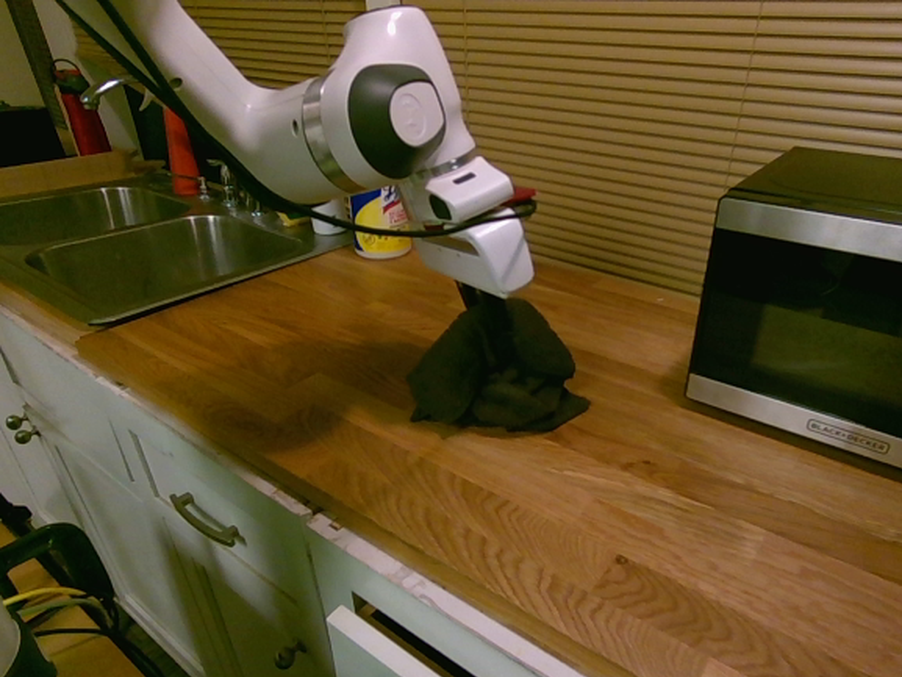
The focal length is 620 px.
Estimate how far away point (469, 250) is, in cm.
58.4
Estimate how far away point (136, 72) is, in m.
0.43
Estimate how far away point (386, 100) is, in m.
0.46
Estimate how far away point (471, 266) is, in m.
0.60
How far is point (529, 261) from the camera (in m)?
0.56
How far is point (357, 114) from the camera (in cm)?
45.0
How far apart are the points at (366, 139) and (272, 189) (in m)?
0.11
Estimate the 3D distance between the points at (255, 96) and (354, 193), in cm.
10.9
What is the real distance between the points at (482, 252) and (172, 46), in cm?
27.1
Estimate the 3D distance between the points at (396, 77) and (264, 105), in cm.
11.7
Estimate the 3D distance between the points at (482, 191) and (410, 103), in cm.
9.4
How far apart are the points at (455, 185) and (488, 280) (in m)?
0.09
